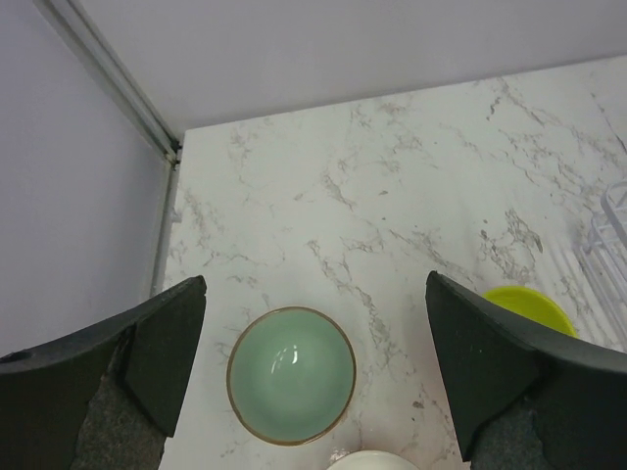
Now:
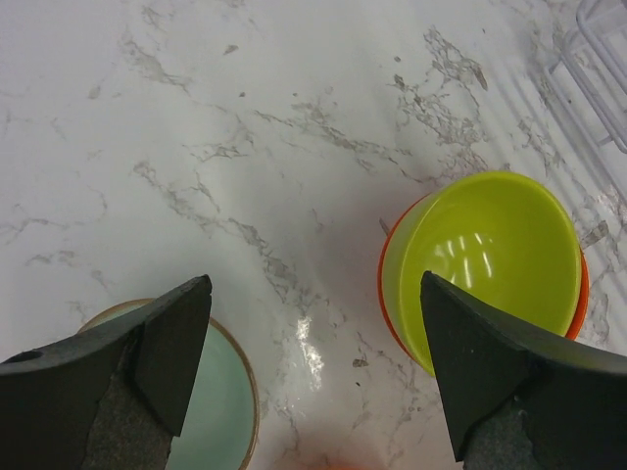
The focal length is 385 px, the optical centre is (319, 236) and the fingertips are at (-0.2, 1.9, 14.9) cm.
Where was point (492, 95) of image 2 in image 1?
[545, 256]
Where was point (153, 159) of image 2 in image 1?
[320, 240]
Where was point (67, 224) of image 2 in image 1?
[258, 263]
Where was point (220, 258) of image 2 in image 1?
[343, 308]
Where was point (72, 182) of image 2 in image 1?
[269, 241]
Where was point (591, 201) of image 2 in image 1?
[609, 343]
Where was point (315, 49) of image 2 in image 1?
[435, 204]
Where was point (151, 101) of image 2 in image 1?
[329, 209]
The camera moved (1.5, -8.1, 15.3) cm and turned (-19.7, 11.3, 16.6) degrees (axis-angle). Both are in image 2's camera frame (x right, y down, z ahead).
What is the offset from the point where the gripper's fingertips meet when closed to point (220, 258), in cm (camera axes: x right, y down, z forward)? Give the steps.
Same point in image 1: (343, 308)
Lens distortion: small
With the camera's turn undone = (343, 308) rotated by (19.7, -11.3, -16.6) degrees = (267, 177)
Shift in y = 177 − 258 = -81 px
Pixels from centre = 177 − 236 = -59 px
Depth = (focal length × move down − pixels from centre × move ahead) / shift = (385 × (-8.1) − (-59) × 15.3) / (-81) = (-3118.5 − (-902.7)) / (-81) = -2215.8 / (-81) = 27.4 cm
Right of the camera = (x − centre x) × depth / focal length = (220 − 319) × 27.4 / 385 = -7.0 cm
Down from the camera = (y − centre y) × depth / focal length = (258 − 236) × 27.4 / 385 = 1.6 cm
Offset = (right, down, depth) − fingertips = (-7.0, 1.6, 27.4) − (-0.2, 1.9, 14.9) = (-6.8, -0.3, 12.5) cm
Would the fingertips close on that exact spot? no
